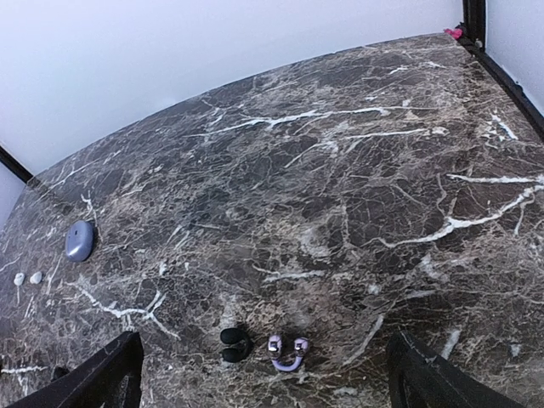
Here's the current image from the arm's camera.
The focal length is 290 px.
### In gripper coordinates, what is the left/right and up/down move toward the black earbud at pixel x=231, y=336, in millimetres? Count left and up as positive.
24, -82

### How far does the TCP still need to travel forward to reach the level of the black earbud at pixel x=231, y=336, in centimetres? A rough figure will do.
7

